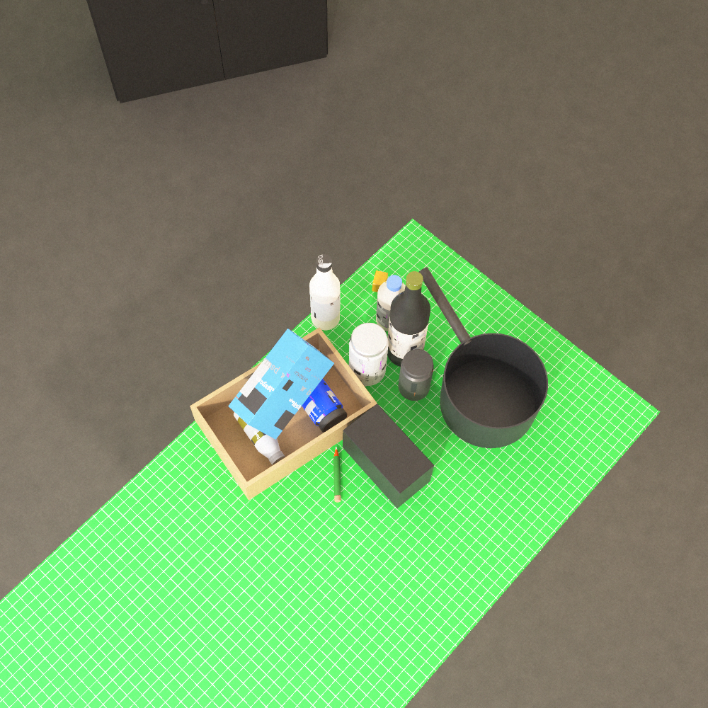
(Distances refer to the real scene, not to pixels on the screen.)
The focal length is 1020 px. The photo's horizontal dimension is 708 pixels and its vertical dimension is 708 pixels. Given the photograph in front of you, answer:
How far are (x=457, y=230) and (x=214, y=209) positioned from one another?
31.28 inches

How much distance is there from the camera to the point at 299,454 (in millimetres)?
1924

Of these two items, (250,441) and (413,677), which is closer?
(413,677)

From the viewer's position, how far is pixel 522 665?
2721 millimetres

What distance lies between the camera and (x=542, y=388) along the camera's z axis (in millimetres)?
1976

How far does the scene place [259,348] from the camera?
3.111m

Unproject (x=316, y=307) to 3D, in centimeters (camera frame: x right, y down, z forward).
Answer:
(-7.6, -9.3, 203.4)

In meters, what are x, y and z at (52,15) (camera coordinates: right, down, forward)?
(-1.088, -1.218, 3.666)

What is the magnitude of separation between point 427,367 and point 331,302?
0.233 meters

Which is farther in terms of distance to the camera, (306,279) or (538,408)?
(306,279)

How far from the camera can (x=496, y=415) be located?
2032 mm

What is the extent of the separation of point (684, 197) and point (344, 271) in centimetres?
116.0

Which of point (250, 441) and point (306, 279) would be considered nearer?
point (250, 441)

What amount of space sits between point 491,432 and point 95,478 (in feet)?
4.706

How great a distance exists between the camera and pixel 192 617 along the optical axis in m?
1.859

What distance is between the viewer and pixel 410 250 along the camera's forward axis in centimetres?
219.6

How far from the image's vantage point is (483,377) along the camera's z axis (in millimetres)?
2067

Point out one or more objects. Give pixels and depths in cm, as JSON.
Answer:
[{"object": "bottle", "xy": [408, 319], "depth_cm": 190.0}, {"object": "block", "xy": [379, 280], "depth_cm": 212.7}]
